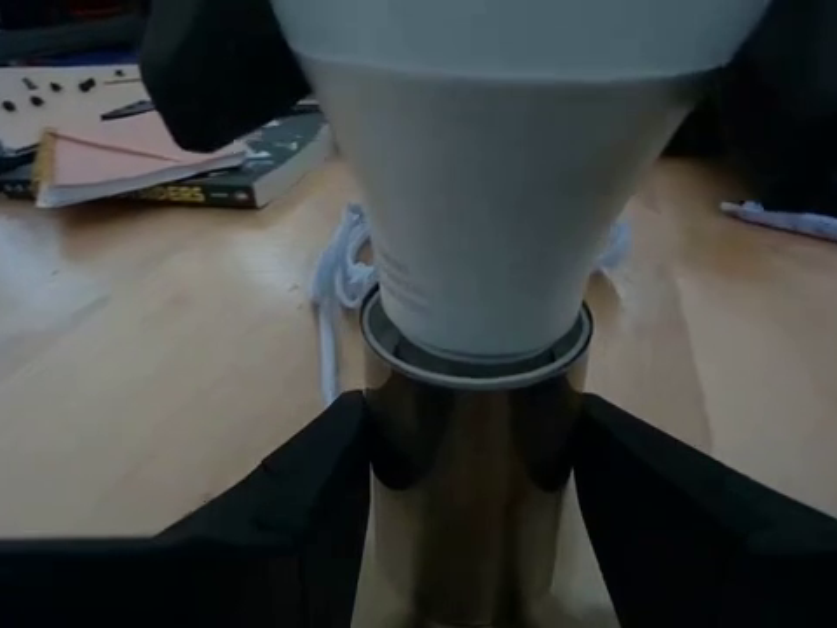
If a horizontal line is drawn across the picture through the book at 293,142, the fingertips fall below it.
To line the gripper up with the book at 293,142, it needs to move 10.4 centimeters left.
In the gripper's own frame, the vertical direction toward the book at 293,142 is up.
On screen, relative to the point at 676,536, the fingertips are higher.
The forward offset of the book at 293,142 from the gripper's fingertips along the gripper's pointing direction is 33.8 centimeters.
